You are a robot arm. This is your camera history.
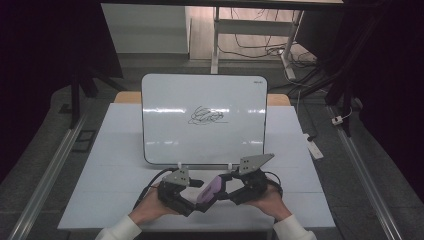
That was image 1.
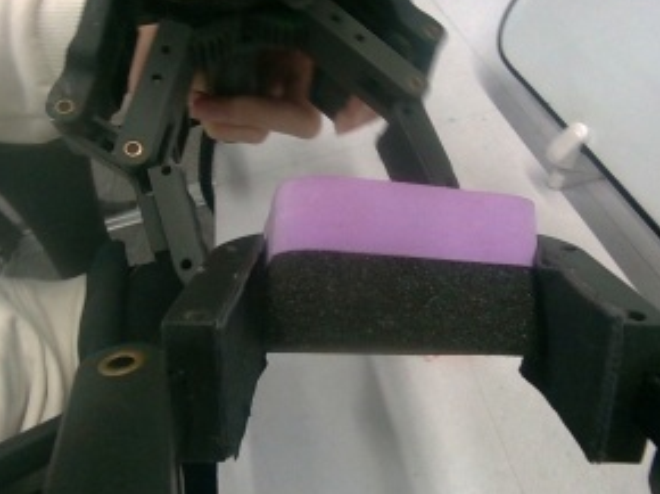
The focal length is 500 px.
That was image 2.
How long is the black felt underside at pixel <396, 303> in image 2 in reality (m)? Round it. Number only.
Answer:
0.05
